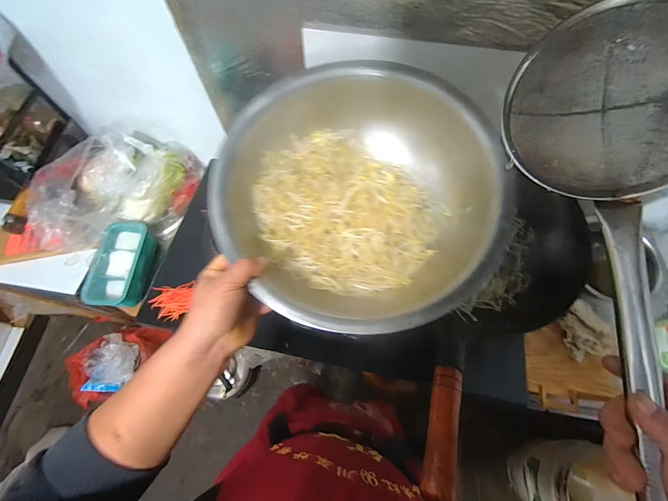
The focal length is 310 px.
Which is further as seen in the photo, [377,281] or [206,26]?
[206,26]

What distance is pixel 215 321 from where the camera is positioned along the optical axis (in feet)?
0.987

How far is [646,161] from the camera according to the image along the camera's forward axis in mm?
283

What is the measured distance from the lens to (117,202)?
2.279 feet

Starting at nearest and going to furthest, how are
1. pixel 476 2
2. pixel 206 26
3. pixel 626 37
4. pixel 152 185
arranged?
pixel 626 37
pixel 476 2
pixel 206 26
pixel 152 185

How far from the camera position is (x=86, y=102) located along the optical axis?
722 millimetres

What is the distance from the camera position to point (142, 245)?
2.273 feet

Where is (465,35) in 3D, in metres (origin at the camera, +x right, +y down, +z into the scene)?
(0.186, -0.304, 0.434)

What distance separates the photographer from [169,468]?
119.7cm

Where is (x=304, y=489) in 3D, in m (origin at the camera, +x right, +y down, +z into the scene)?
(-0.029, 0.235, 0.302)

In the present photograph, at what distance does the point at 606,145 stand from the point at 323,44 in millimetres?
393

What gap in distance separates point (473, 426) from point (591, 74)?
134.2 cm

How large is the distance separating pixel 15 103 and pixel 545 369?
50.08 inches

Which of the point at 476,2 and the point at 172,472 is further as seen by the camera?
the point at 172,472

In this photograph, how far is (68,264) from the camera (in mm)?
723

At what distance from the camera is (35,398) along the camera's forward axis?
53.35 inches

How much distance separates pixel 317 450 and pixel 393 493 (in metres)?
0.096

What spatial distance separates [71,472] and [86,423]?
0.038 meters

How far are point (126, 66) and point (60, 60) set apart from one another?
17.6 cm

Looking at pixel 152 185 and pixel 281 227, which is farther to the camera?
pixel 152 185

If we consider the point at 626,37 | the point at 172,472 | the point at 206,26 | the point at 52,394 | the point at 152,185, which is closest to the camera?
the point at 626,37

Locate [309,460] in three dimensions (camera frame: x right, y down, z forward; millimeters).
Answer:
(-29, 243, 354)

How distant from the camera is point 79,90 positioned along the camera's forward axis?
0.693 m
